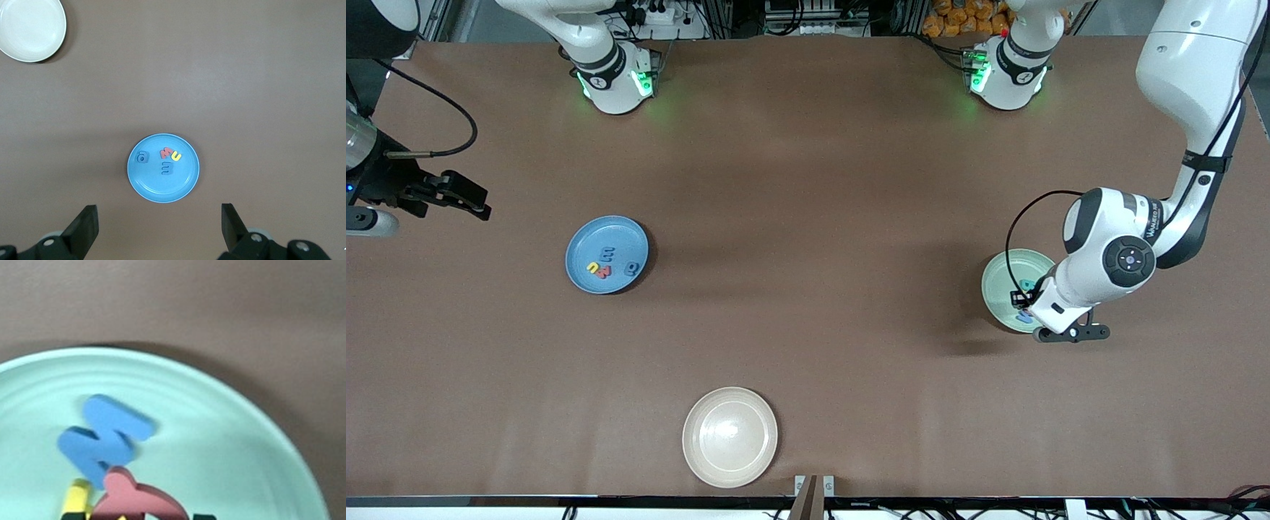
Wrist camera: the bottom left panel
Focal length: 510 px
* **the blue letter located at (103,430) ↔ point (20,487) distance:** 52 millimetres.
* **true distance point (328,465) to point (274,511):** 33 millimetres.
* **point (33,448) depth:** 231 millimetres.
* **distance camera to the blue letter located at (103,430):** 222 millimetres.
